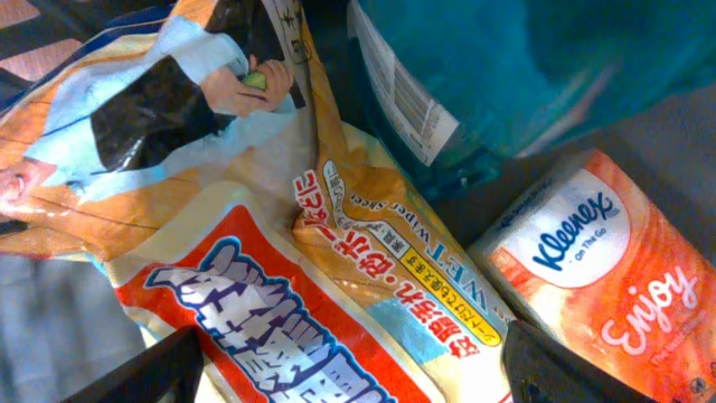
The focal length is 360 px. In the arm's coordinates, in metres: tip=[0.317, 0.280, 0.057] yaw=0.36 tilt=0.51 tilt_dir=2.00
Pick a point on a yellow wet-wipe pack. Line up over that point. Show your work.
Yellow wet-wipe pack: pixel (391, 302)
Where the gripper would land: (355, 330)
Error right in the picture ≈ 0.009 m
Error up in the picture ≈ 0.007 m
Picture right, in the arm's axes = (cos(yaw), sin(yaw)) = (cos(0.36), sin(0.36)) = (0.936, 0.352)
Picture up, in the arm's axes = (-sin(yaw), cos(yaw)) = (-0.352, 0.936)
Move = error right * picture right + error up * picture up = 0.009 * (0.936, 0.352) + 0.007 * (-0.352, 0.936) = (0.006, 0.010) m
New position = tip + move = (0.317, 0.280) + (0.006, 0.010) = (0.323, 0.290) m
Length of the move = sqrt(0.006^2 + 0.010^2) = 0.012 m
Lined up before moving (within 0.02 m)? 0.012 < 0.02, so yes
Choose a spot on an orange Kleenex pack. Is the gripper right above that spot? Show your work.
Orange Kleenex pack: pixel (605, 269)
Where the gripper would land: (355, 330)
Error right in the picture ≈ 0.071 m
Error up in the picture ≈ 0.015 m
Picture right, in the arm's axes = (cos(yaw), sin(yaw)) = (cos(0.36), sin(0.36)) = (0.936, 0.352)
Picture up, in the arm's axes = (-sin(yaw), cos(yaw)) = (-0.352, 0.936)
Move = error right * picture right + error up * picture up = 0.071 * (0.936, 0.352) + 0.015 * (-0.352, 0.936) = (0.061, 0.039) m
New position = tip + move = (0.317, 0.280) + (0.061, 0.039) = (0.378, 0.319) m
Length of the move = sqrt(0.061^2 + 0.039^2) = 0.072 m
Lined up (within 0.02 m)? 0.072 >= 0.02, so no
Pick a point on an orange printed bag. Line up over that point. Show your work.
Orange printed bag: pixel (147, 112)
Where the gripper would land: (355, 330)
Error right in the picture ≈ -0.037 m
Error up in the picture ≈ 0.048 m
Picture right, in the arm's axes = (cos(yaw), sin(yaw)) = (cos(0.36), sin(0.36)) = (0.936, 0.352)
Picture up, in the arm's axes = (-sin(yaw), cos(yaw)) = (-0.352, 0.936)
Move = error right * picture right + error up * picture up = -0.037 * (0.936, 0.352) + 0.048 * (-0.352, 0.936) = (-0.052, 0.032) m
New position = tip + move = (0.317, 0.280) + (-0.052, 0.032) = (0.265, 0.312) m
Length of the move = sqrt((-0.052)^2 + 0.032^2) = 0.061 m
Lined up before moving (within 0.02 m)? 0.061 >= 0.02, so no
